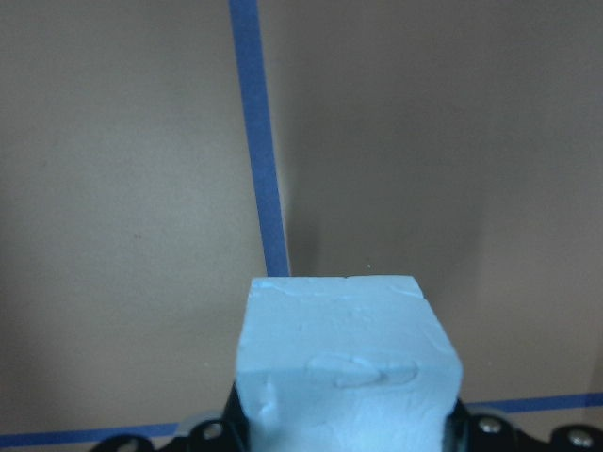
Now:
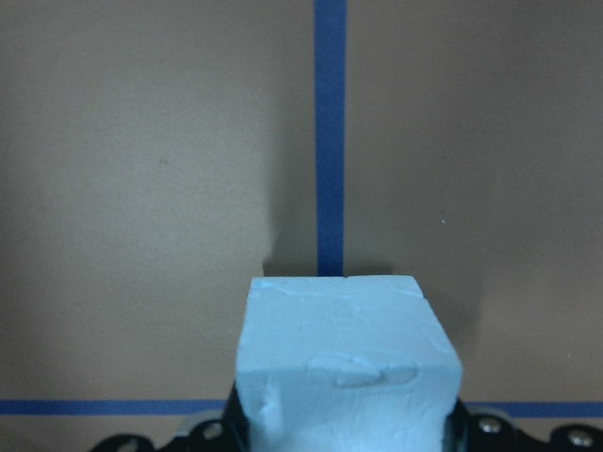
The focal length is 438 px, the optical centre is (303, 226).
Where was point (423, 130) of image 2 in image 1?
[342, 197]
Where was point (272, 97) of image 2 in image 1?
[219, 181]
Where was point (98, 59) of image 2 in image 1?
[77, 163]
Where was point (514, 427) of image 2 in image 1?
on the gripper
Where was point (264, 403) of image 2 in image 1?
moved
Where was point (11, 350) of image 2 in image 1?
[24, 393]
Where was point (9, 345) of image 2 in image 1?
[22, 389]
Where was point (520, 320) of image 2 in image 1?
hidden
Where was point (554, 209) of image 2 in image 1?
[457, 249]
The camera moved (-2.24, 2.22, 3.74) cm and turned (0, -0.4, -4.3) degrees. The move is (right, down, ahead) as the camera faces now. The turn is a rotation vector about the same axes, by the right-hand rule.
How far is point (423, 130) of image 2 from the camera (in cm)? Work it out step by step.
Match in image 1: (342, 197)
Lens distortion: small
Without the rotation = (342, 197) rotated by (0, 0.4, 4.3) degrees = (347, 200)
Disparity in x = 347 - 423 = -76 px
Pixels from centre = 347 - 303 = 44 px
Depth = (focal length * move right - pixels from centre * move ahead) / disparity = (438 * (-2.24) - 44 * 3.74) / (-76) = (-981.12 - 164.56) / (-76) = -1145.68 / (-76) = 15.1 cm
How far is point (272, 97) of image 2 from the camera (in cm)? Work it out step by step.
Match in image 1: (219, 181)
Lens distortion: small
Without the rotation = (219, 181) rotated by (0, 0.4, 4.3) degrees = (226, 175)
Disparity in y = 175 - 97 = 78 px
Pixels from centre = 175 - 226 = -51 px
Depth = (focal length * move down - pixels from centre * move ahead) / disparity = (438 * 2.22 - (-51) * 3.74) / 78 = (972.36 - (-190.74)) / 78 = 1163.1 / 78 = 14.9 cm
